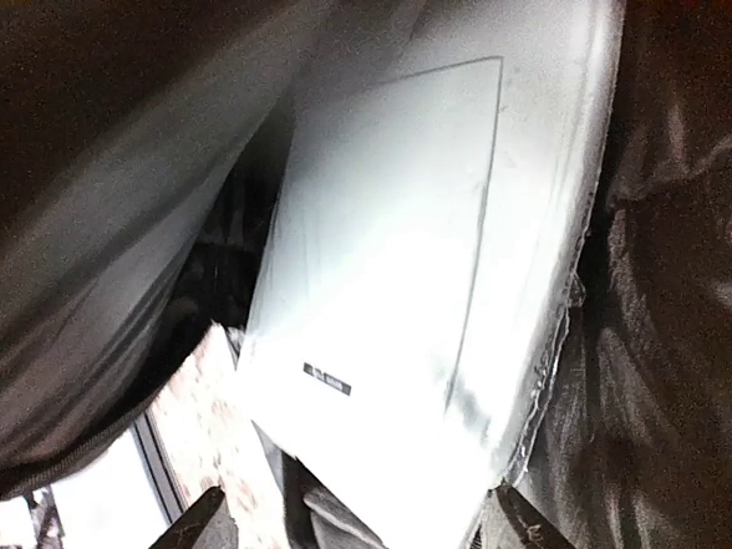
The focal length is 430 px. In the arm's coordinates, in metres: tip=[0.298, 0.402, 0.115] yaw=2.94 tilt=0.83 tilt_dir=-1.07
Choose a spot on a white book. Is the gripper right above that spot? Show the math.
White book: pixel (396, 274)
Spot straight below the gripper: (432, 479)
Offset right in the image ≈ -0.010 m
Offset up in the image ≈ 0.066 m
Image right, in the arm's axes = (cos(yaw), sin(yaw)) = (cos(2.94), sin(2.94)) = (-0.980, 0.200)
Image up, in the arm's axes = (-sin(yaw), cos(yaw)) = (-0.200, -0.980)
Move = offset right × image right + offset up × image up = -0.010 × (-0.980, 0.200) + 0.066 × (-0.200, -0.980) = (-0.003, -0.067) m
New position = tip + move = (0.298, 0.402) + (-0.003, -0.067) = (0.295, 0.335) m
Distance to move = √((-0.003)² + (-0.067)²) = 0.067 m
Lined up (within 0.02 m)? 0.067 ≥ 0.02, so no
